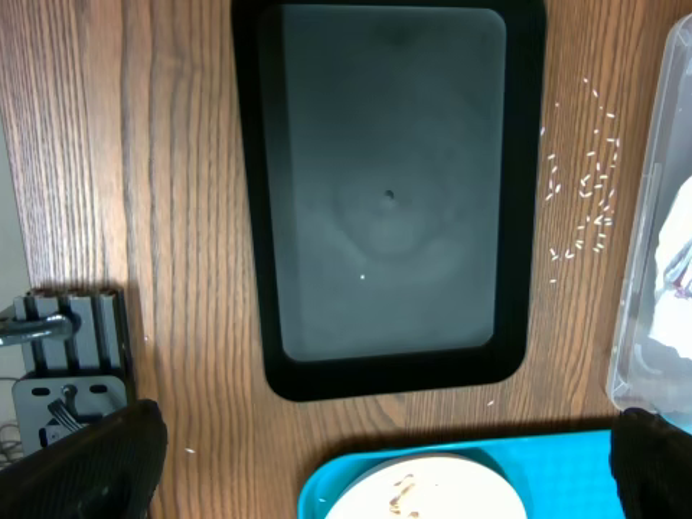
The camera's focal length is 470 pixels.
fingertip-to-black tray at (391,87) distance (m):
0.267
